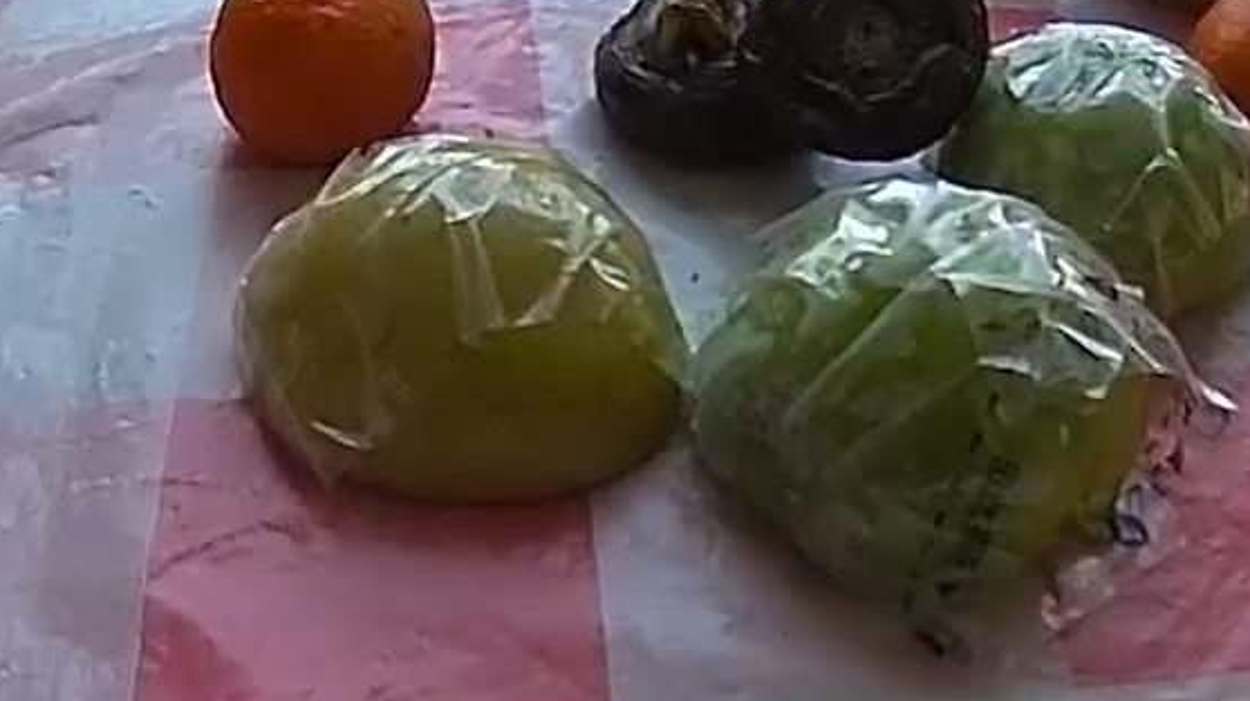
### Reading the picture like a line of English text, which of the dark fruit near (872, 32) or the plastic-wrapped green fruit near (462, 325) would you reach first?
The plastic-wrapped green fruit.

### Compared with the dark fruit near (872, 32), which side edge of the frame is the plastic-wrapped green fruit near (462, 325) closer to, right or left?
Left.

